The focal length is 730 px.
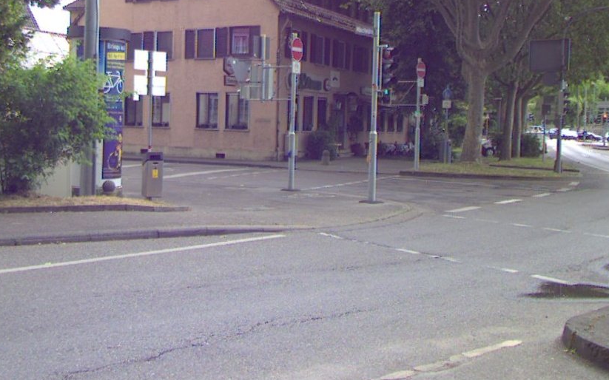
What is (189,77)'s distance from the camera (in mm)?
34080

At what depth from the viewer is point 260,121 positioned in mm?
32617

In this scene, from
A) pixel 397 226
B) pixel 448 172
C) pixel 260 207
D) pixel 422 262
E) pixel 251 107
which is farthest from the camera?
pixel 251 107

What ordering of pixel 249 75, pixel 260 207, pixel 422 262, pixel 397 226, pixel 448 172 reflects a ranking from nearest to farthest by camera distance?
pixel 422 262, pixel 397 226, pixel 260 207, pixel 249 75, pixel 448 172

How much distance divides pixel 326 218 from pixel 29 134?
5.08 m

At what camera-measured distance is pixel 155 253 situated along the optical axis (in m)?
8.41

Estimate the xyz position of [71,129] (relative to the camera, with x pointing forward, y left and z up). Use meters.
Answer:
(11.96, 3.97, 0.99)

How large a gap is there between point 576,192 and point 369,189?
5.43 m

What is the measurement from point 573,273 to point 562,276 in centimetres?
22

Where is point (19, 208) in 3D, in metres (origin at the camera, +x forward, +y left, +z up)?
(10.36, 4.21, -0.28)

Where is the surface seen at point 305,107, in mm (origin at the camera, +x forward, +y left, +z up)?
(35878, 21, 3900)

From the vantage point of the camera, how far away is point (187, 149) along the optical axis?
34372 millimetres

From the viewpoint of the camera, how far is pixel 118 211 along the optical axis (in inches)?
420

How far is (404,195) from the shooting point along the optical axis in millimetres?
18014

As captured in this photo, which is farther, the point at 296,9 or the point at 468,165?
the point at 296,9

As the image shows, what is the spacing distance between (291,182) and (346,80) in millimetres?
20138

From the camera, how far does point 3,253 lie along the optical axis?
312 inches

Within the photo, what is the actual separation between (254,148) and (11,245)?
24.6 meters

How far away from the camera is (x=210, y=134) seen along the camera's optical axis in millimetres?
33787

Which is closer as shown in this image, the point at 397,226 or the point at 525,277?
the point at 525,277

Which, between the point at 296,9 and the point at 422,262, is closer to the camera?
the point at 422,262

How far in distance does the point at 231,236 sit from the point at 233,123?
23.6m

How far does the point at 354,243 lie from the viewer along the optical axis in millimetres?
9852
